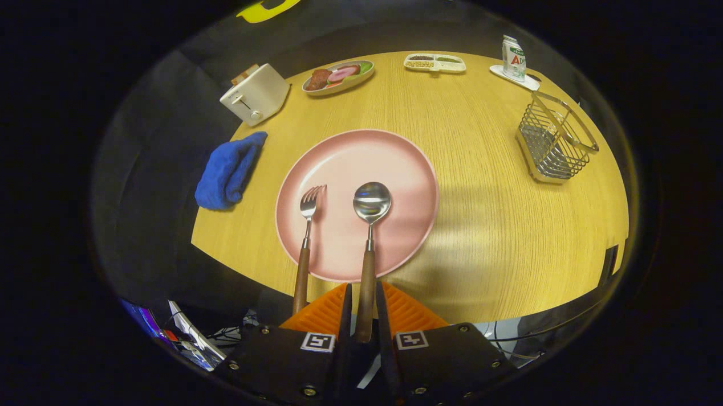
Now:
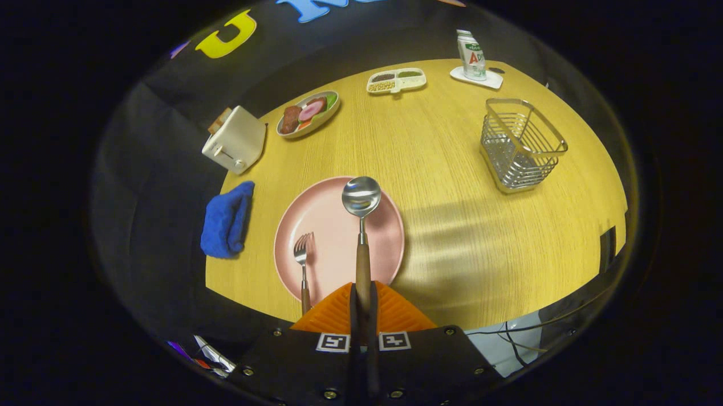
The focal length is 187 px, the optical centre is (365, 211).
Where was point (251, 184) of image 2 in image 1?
[264, 134]
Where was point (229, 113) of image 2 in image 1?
[256, 68]
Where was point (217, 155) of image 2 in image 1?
[235, 103]
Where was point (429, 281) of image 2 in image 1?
[451, 257]
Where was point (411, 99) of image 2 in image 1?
[449, 80]
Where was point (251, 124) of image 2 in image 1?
[276, 80]
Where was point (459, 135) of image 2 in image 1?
[496, 118]
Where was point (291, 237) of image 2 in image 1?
[299, 189]
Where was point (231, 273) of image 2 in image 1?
[222, 228]
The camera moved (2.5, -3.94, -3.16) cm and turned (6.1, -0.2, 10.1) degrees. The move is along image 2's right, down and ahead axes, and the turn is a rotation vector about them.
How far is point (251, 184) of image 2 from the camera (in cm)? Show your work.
Same point in image 1: (264, 134)
Lens distortion: too large to triangulate
Depth ≈ 40.2 cm
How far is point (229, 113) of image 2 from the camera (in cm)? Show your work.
Same point in image 1: (256, 68)
Lens distortion: too large to triangulate
Depth ≈ 37.7 cm
